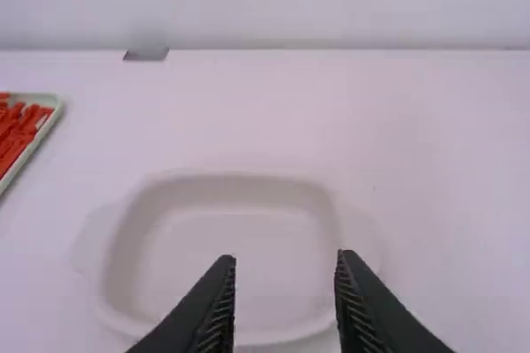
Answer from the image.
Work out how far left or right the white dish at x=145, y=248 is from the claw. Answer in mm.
left: 125mm

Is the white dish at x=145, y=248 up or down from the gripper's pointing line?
down

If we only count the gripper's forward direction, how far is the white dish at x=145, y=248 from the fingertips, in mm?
164mm

